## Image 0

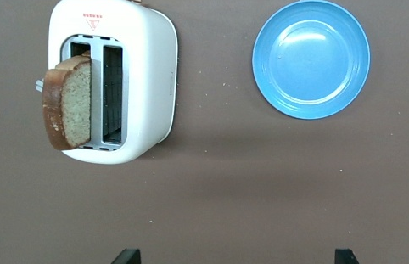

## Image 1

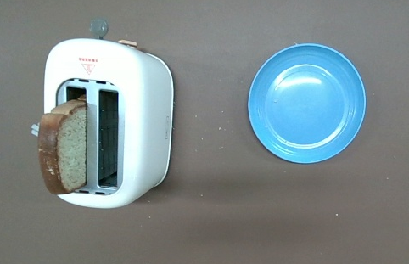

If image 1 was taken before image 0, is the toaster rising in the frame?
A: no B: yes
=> B
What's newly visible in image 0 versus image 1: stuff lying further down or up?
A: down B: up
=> A
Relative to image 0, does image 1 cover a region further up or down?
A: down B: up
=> B
